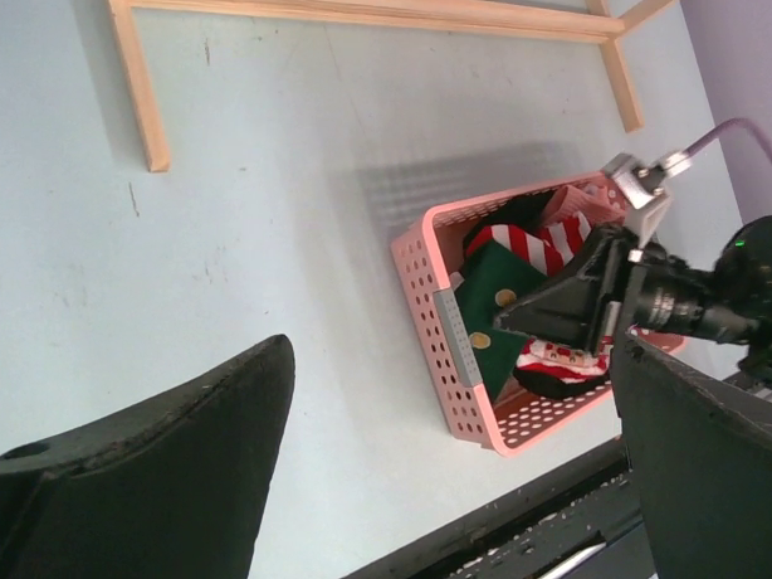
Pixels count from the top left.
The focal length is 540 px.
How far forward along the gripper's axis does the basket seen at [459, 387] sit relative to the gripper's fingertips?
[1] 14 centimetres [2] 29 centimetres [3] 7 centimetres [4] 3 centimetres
1
